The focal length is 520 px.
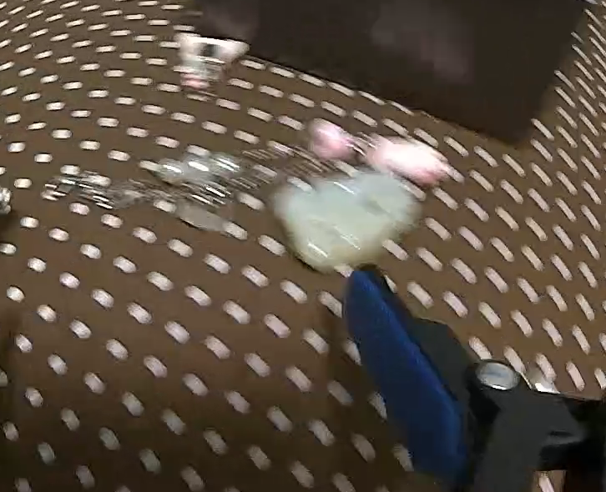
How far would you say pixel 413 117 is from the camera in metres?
0.184

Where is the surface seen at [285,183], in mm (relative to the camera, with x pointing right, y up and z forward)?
(-5, 20, 165)

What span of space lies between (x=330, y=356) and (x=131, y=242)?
6.7 cm

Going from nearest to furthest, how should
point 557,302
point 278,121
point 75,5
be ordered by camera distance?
point 557,302
point 278,121
point 75,5

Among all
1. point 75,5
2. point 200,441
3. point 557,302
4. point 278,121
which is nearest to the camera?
point 200,441

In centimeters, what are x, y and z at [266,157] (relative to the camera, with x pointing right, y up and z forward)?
(-1.2, 2.9, 16.8)

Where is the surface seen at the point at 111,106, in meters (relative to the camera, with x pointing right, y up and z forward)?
(-0.069, 0.050, 0.172)

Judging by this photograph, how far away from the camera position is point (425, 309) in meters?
0.149

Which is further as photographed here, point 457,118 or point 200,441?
point 457,118

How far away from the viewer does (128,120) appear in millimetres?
169

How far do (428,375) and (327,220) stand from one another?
7.4 centimetres

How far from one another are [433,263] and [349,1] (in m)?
0.088

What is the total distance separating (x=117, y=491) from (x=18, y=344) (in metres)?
0.050

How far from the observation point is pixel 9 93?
0.170 meters

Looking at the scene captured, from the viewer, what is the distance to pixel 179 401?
128 mm

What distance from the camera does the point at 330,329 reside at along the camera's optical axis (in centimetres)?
14.3

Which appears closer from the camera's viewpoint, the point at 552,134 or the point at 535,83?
the point at 535,83

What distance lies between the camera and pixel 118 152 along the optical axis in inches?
6.42

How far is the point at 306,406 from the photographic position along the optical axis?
132 millimetres

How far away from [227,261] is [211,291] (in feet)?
0.034

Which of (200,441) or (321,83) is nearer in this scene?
(200,441)

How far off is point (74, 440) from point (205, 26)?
0.157m

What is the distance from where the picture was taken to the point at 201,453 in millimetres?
123
